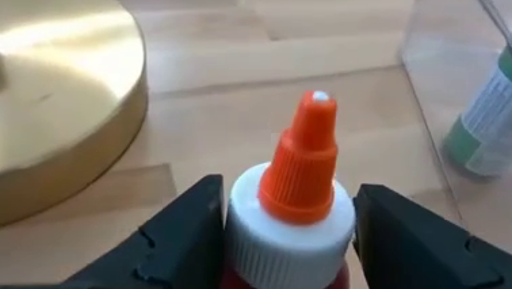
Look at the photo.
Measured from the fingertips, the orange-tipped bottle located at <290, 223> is 0.8 inches away.
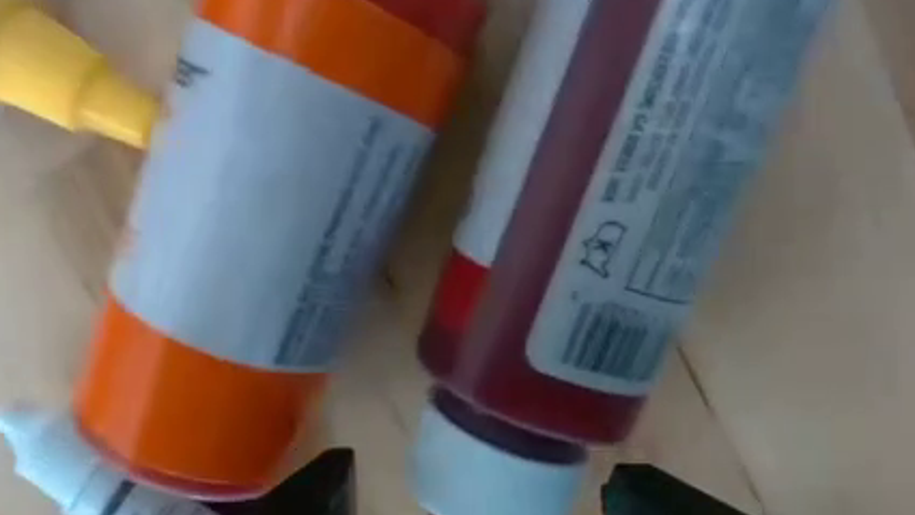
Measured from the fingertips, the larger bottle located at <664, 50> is 2.6 inches away.
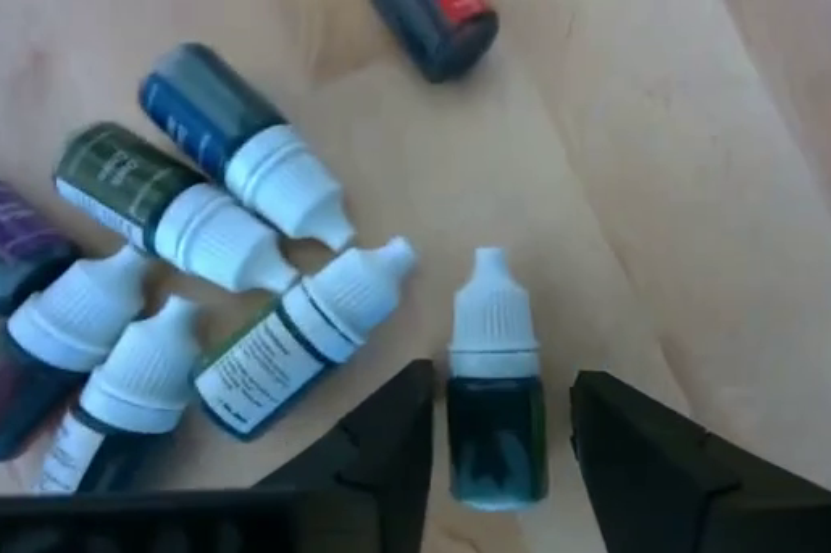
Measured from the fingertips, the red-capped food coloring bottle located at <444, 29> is 2.8 inches away.
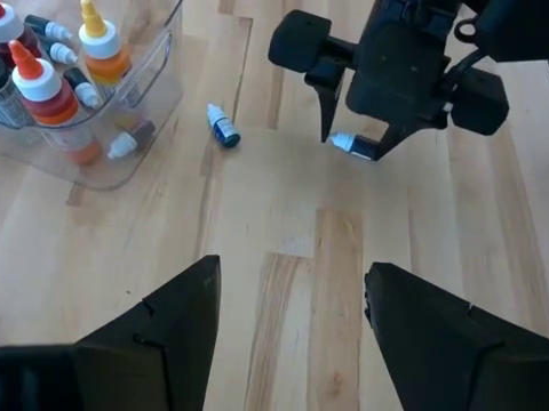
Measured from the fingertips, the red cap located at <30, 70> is 10.1 inches away.
